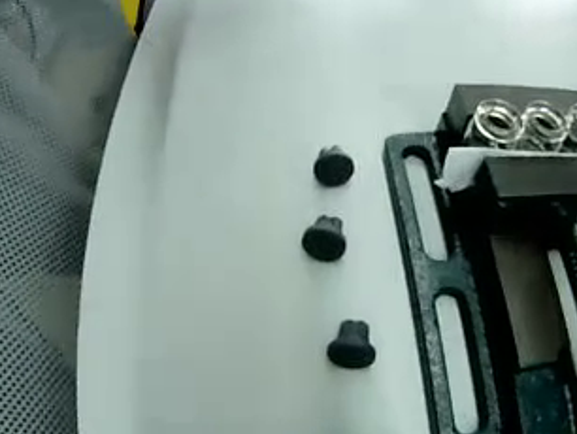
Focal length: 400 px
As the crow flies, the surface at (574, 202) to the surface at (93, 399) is 22 cm.
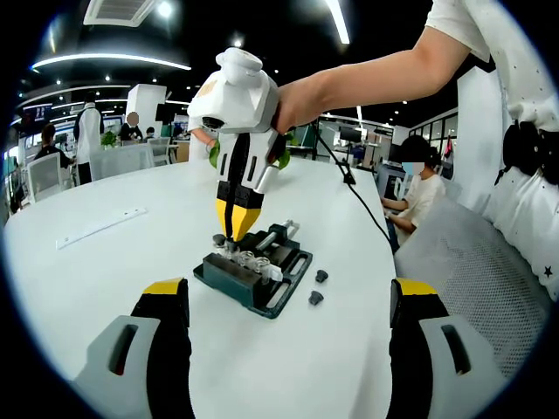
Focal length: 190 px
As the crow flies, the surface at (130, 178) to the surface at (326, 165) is 142 cm.
